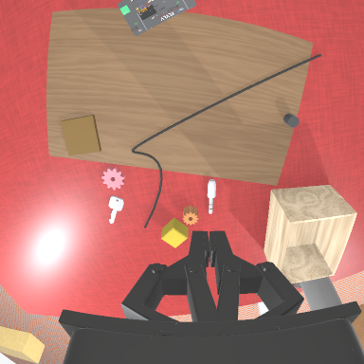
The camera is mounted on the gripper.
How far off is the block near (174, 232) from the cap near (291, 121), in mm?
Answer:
229 mm
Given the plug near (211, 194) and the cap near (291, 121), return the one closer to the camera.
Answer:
the cap
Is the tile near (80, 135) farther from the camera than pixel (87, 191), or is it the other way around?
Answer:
pixel (87, 191)
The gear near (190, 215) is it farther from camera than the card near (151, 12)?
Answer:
yes
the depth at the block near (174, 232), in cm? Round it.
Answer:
35 cm
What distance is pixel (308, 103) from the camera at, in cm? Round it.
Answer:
29 cm
